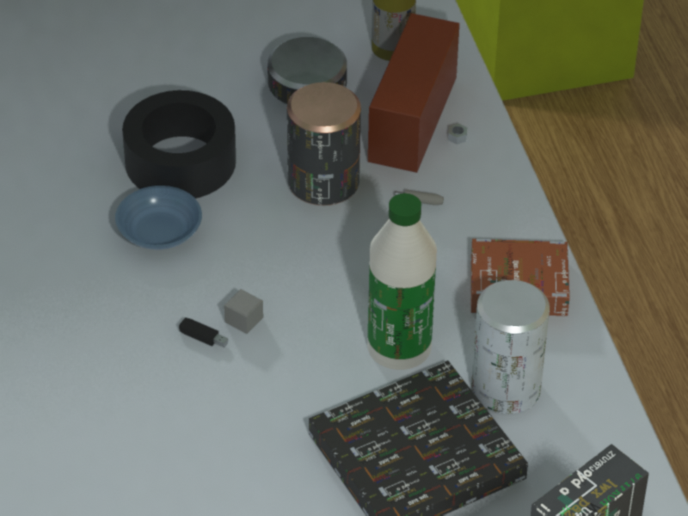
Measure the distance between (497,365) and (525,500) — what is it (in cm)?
12.6

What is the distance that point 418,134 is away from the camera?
7.897 ft

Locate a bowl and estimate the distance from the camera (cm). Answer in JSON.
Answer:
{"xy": [158, 217], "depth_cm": 239.3}

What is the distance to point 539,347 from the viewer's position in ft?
7.10

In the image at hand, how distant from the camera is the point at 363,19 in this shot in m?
2.62

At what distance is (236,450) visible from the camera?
2.19 m

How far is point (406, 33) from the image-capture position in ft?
8.14

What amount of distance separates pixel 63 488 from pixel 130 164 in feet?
1.33

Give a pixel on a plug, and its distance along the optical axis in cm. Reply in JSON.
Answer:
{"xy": [425, 197], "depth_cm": 240.8}

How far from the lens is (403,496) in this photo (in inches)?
83.48

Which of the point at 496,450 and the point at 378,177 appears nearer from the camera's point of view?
the point at 496,450

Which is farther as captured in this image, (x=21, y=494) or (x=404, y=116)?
(x=404, y=116)

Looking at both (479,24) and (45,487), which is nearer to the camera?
(45,487)

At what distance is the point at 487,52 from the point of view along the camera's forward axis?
3.68 meters

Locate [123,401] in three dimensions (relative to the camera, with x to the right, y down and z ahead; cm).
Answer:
(-20.8, 13.5, 222.8)

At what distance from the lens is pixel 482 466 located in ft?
7.04

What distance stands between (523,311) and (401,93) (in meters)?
0.36

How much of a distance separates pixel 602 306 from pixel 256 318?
1.20 m

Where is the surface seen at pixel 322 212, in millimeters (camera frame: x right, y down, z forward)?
(-22, -46, 2405)
